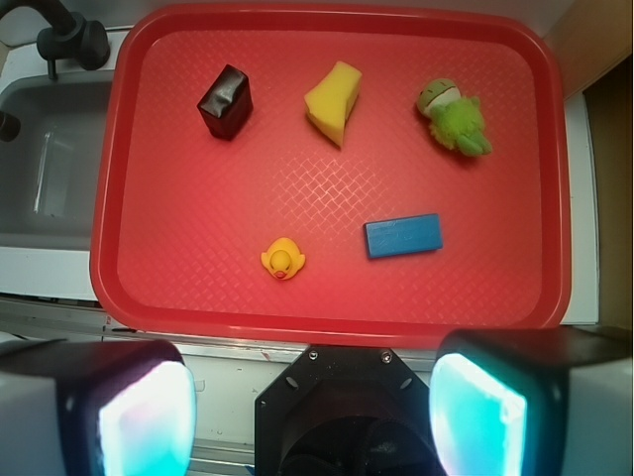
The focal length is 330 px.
Euclidean distance the spot at column 621, row 271 to the spot at column 42, row 173 (inches) = 21.6
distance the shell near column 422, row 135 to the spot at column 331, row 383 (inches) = not in view
